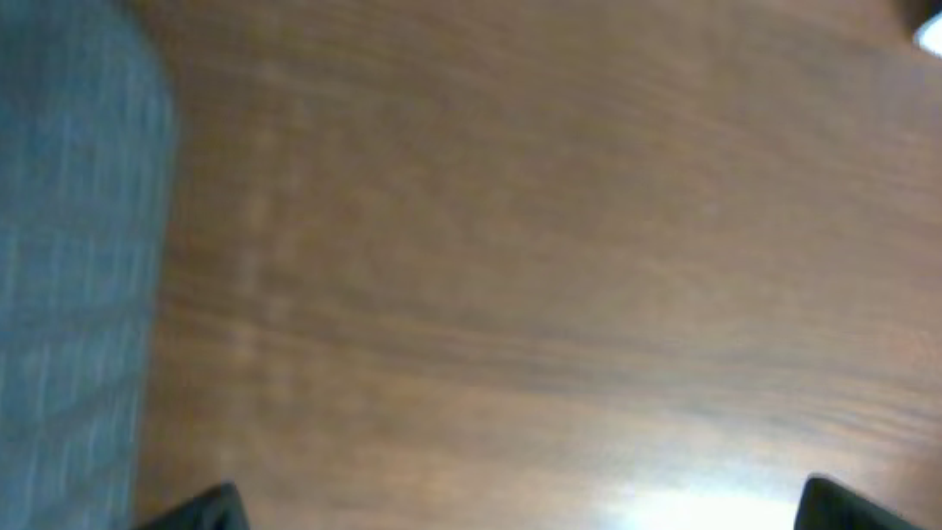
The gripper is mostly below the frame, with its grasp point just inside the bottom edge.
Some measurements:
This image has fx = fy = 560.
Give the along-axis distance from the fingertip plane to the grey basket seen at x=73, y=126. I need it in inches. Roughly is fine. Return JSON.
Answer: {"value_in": 5}
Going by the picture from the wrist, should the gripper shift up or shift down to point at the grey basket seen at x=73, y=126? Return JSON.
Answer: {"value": "up"}
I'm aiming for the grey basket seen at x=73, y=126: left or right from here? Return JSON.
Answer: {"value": "left"}
